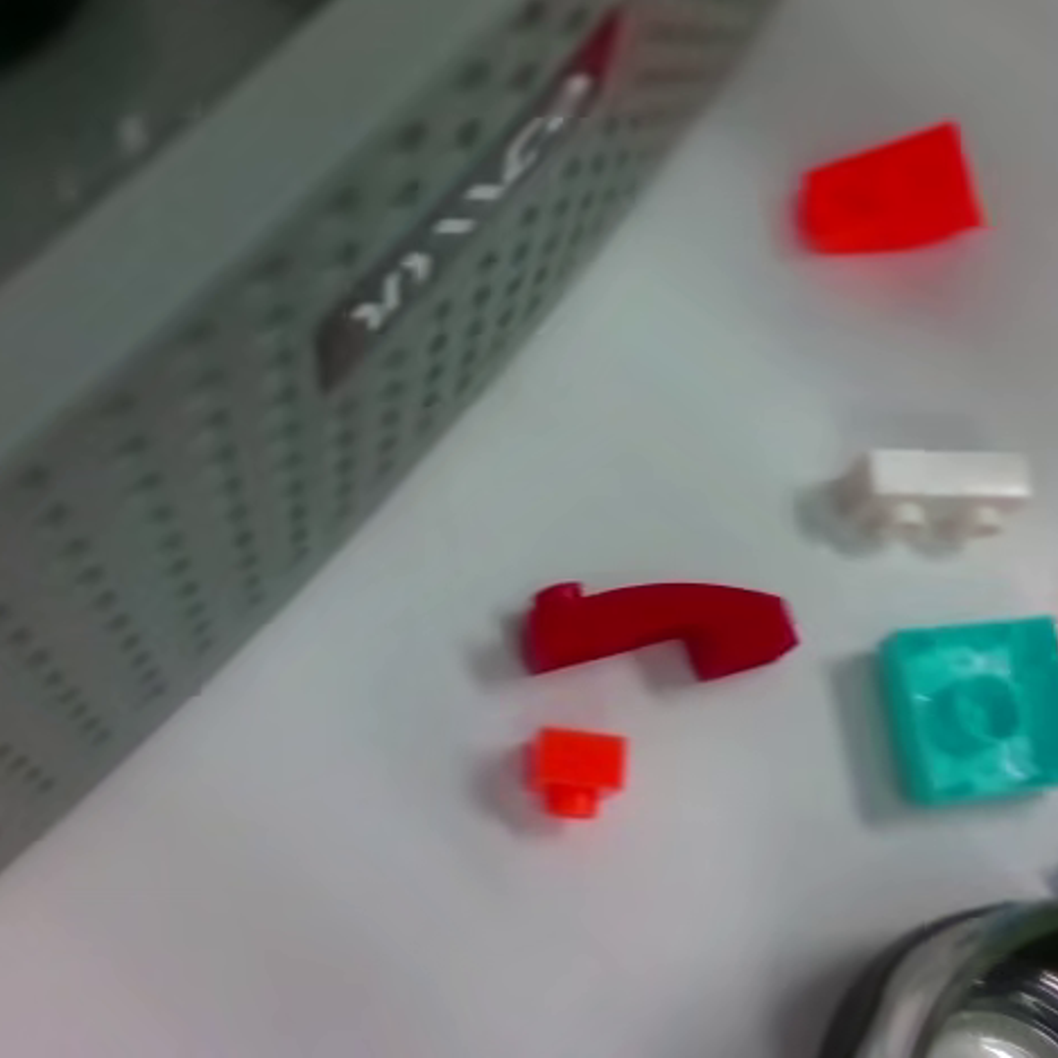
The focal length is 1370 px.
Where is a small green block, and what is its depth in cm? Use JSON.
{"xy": [984, 724], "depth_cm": 25.4}
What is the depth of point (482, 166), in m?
0.16
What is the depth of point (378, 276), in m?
0.16
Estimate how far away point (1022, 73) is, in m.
0.32
